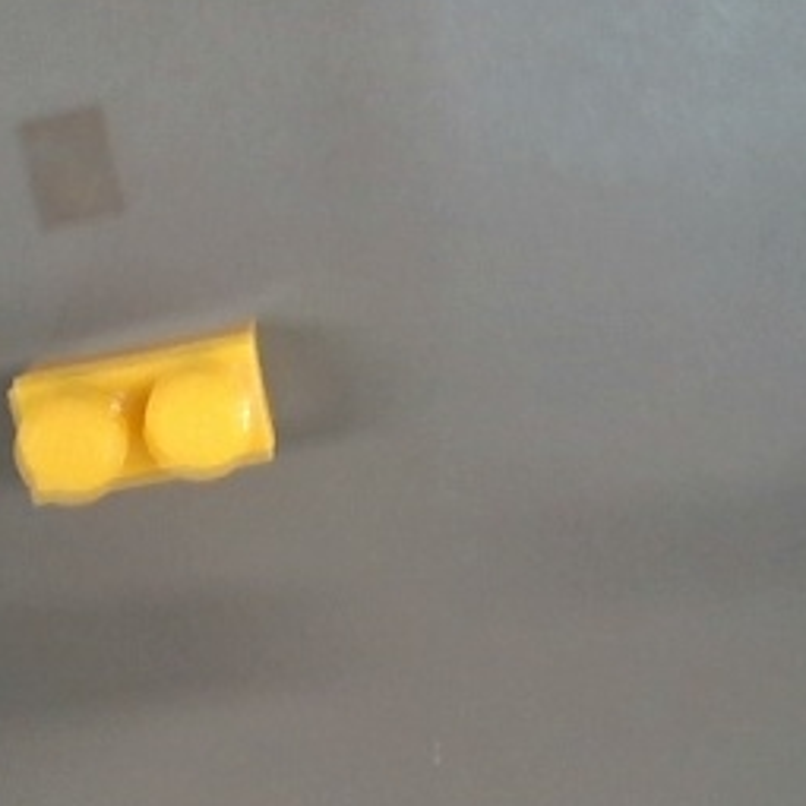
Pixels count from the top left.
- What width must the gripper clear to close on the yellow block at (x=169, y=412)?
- approx. 1.4 in
